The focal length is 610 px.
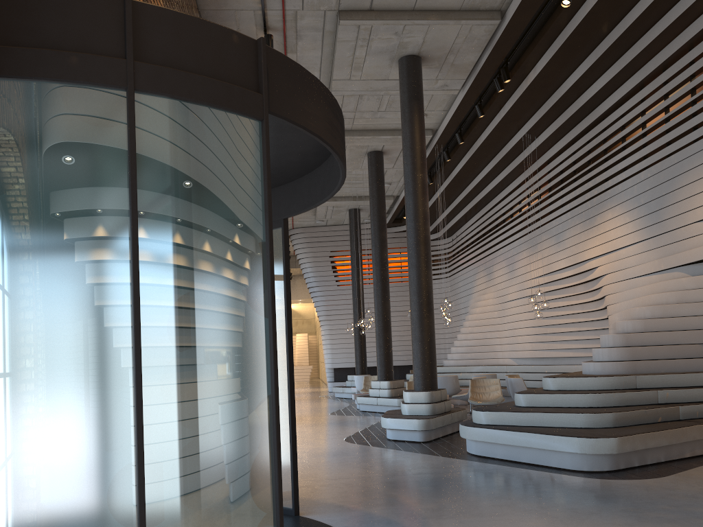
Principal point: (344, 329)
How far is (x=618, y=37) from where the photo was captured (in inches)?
333

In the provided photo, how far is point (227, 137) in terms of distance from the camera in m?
2.67

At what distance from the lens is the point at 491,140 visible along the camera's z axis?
42.4ft

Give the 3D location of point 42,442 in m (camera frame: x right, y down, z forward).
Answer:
(-1.13, 0.42, 2.26)

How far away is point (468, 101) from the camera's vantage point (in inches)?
445

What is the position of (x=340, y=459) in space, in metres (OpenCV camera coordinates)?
(-0.05, 1.64, 7.60)

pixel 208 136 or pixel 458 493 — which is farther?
pixel 458 493

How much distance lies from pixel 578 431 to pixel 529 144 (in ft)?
26.5

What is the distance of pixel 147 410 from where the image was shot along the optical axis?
2.40 meters

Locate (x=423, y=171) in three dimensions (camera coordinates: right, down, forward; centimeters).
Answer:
(125, -248, 951)

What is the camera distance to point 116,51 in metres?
2.44

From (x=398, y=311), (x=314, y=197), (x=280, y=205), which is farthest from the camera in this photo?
(x=398, y=311)

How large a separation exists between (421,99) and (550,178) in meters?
4.54

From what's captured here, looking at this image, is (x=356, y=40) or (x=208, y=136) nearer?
(x=208, y=136)

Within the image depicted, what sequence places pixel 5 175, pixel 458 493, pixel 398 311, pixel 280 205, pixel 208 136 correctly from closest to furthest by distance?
pixel 5 175
pixel 208 136
pixel 280 205
pixel 458 493
pixel 398 311

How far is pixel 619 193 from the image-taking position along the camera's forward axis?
9972 millimetres

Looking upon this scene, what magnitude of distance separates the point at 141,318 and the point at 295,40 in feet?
26.6

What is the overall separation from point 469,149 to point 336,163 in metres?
10.6

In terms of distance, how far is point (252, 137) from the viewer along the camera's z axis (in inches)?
109

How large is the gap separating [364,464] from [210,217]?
5.11 metres

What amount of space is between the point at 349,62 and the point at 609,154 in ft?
15.2

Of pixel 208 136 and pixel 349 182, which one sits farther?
pixel 349 182

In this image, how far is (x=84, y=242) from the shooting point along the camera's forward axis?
2340 mm
